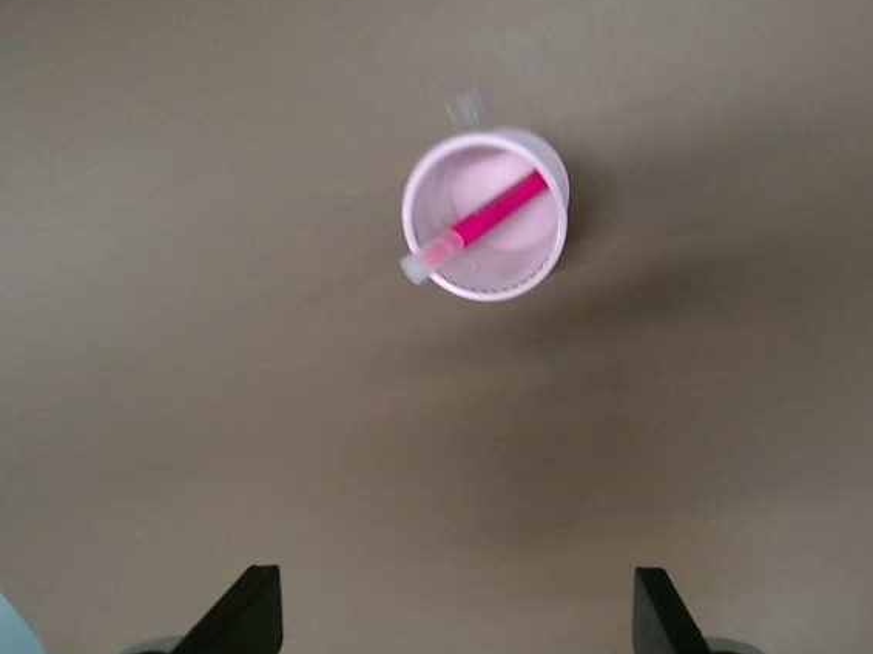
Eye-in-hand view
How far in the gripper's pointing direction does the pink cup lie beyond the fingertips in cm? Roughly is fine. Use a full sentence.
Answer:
For the fingertips to be even with the pink cup, the arm must advance 24 cm.
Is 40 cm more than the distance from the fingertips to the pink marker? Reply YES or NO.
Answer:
YES
